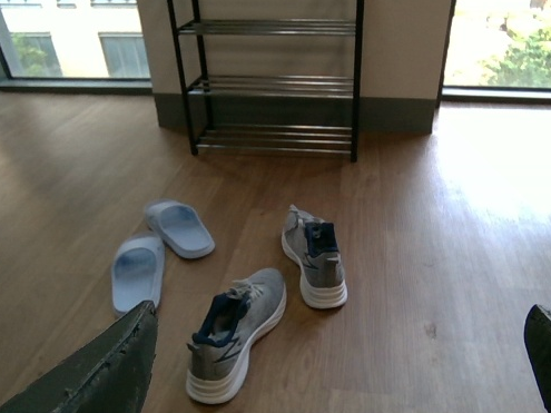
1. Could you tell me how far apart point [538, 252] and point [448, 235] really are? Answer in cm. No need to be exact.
20 cm
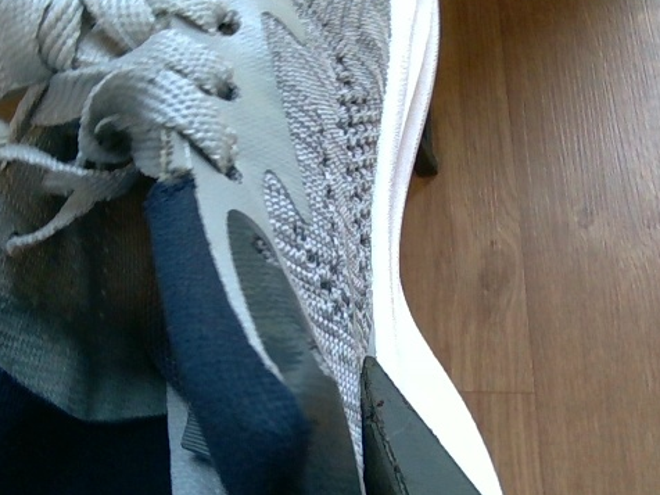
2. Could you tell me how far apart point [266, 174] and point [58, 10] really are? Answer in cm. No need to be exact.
4 cm
